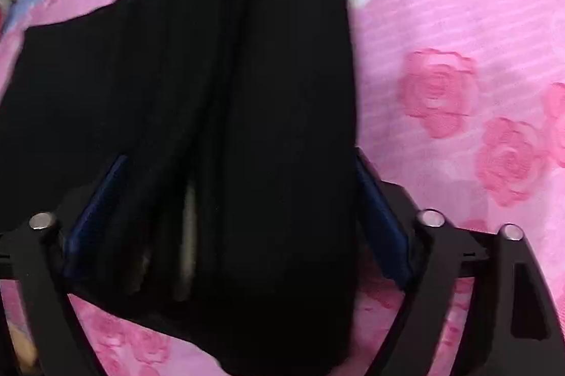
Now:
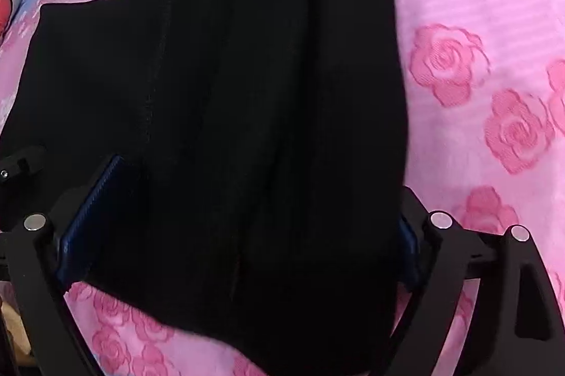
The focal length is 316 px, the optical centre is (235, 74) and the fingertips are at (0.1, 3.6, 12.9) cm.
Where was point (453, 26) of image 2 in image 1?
[447, 49]
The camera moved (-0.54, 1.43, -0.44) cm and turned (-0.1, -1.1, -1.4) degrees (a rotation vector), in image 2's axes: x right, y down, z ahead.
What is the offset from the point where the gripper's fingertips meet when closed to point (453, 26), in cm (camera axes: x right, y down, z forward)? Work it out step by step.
Match in image 1: (447, 49)
Lens distortion: too large to triangulate
Depth: about 12.3 cm
Right of the camera: about 10.4 cm
Down from the camera: about -2.3 cm
From the fingertips = (right, down, depth) - fingertips = (10.4, -2.3, 12.3) - (0.1, 3.6, 12.9) = (10.3, -5.9, -0.6) cm
Between the fingers? no
